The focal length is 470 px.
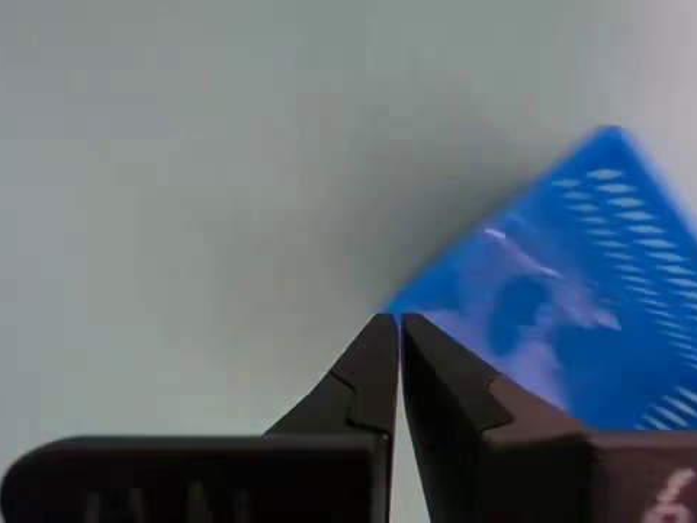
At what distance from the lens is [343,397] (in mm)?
68

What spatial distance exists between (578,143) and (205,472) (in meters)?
0.234

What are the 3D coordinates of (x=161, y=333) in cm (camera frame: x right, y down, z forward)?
(-8.9, 3.4, 23.0)

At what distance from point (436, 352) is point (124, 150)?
19.2 cm

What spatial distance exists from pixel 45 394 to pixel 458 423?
0.768 feet

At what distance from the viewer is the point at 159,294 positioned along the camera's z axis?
0.747ft

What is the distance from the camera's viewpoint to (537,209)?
0.220 meters

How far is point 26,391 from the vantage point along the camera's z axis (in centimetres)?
23.1

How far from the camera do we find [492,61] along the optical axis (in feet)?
0.714

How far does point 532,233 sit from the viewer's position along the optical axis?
22.2cm

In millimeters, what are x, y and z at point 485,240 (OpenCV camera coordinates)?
(65, -10, 222)

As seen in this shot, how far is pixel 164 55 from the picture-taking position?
0.216 metres

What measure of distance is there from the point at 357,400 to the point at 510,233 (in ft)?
0.574

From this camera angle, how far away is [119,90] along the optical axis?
0.712 feet

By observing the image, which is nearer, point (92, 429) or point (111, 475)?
point (111, 475)

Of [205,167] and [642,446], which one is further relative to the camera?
[205,167]

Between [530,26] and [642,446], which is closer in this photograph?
[642,446]

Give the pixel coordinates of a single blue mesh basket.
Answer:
(614, 320)
